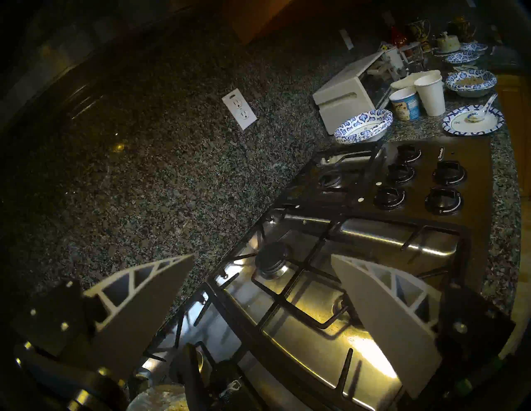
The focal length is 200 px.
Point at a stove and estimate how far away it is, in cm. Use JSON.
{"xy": [406, 206], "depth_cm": 35.4}
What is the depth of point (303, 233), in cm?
46.0
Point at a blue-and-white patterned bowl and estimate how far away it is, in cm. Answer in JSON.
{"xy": [373, 127], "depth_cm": 52.9}
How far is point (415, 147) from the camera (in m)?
0.450
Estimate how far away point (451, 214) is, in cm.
28.5
